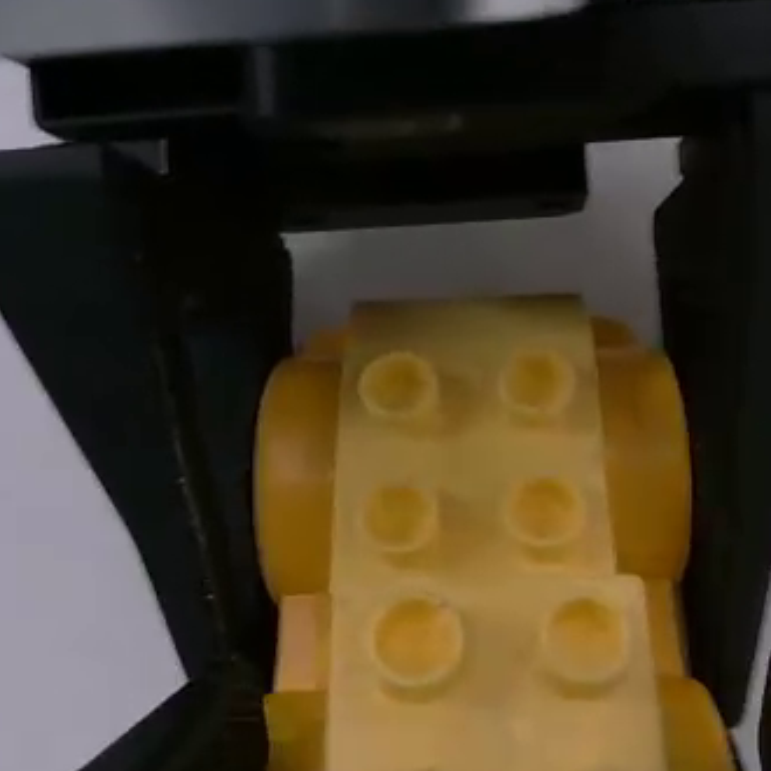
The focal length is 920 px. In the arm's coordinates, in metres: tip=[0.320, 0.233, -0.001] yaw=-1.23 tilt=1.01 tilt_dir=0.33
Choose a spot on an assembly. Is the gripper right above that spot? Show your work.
Assembly: pixel (491, 723)
Going straight down, the gripper lands at: (511, 704)
Error right in the picture ≈ -0.002 m
Error up in the picture ≈ -0.003 m
Picture right, in the arm's axes = (cos(yaw), sin(yaw)) = (cos(-1.23), sin(-1.23)) = (0.334, -0.942)
Picture up, in the arm's axes = (-sin(yaw), cos(yaw)) = (0.942, 0.334)
Move = error right × picture right + error up × picture up = -0.002 × (0.334, -0.942) + (-0.003) × (0.942, 0.334) = (-0.003, 0.001) m
New position = tip + move = (0.320, 0.233) + (-0.003, 0.001) = (0.317, 0.234) m
Length of the move = √((-0.003)² + 0.001²) = 0.003 m
Lined up (within 0.02 m)? 0.003 < 0.02, so yes
